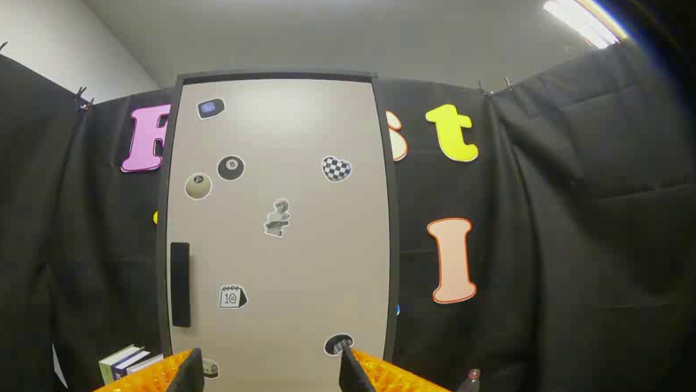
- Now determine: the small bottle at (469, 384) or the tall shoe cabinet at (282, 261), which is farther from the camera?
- the small bottle
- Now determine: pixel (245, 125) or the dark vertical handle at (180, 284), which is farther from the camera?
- pixel (245, 125)
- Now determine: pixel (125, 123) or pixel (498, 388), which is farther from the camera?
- pixel (125, 123)
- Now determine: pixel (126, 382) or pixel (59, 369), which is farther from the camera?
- pixel (59, 369)
